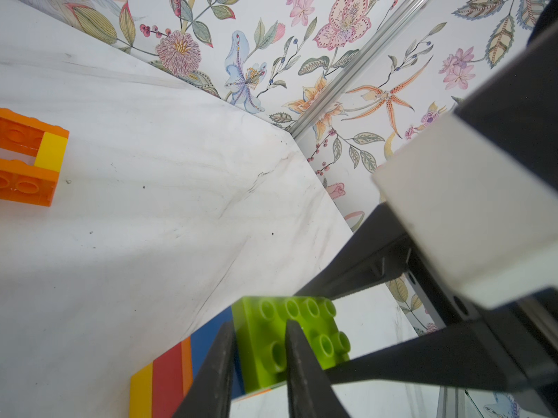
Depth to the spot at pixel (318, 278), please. The camera is 13 cm from the spot at pixel (318, 278).
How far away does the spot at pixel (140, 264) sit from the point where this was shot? It's about 21 cm away.
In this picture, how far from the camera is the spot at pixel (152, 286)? About 21 cm.
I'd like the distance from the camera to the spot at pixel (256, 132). It's about 59 cm away.
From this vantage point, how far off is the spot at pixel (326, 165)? The camera is 81 cm from the spot at pixel (326, 165).
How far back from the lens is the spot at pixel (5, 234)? Roughly 15 cm from the viewpoint.
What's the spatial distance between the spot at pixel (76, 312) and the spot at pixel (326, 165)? I'd say 74 cm.
